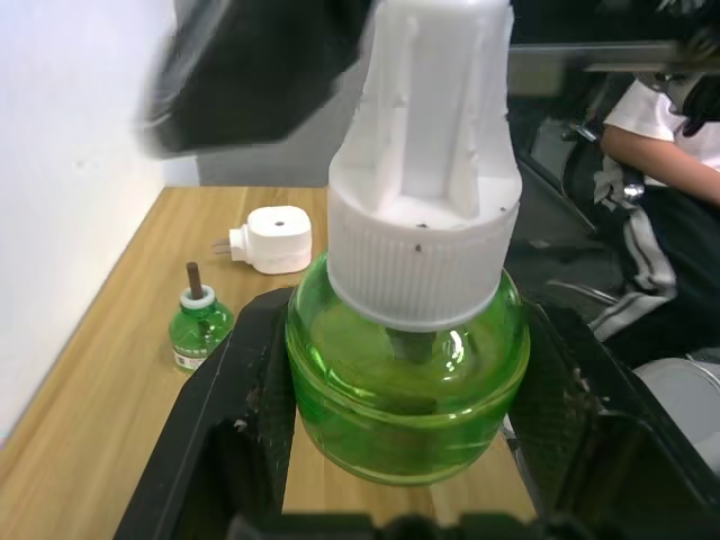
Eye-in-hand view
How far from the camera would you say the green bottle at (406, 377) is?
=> About 64 millimeters.
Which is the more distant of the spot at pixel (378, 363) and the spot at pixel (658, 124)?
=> The spot at pixel (658, 124).
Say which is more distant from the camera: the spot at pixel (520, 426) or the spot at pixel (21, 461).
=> The spot at pixel (21, 461).
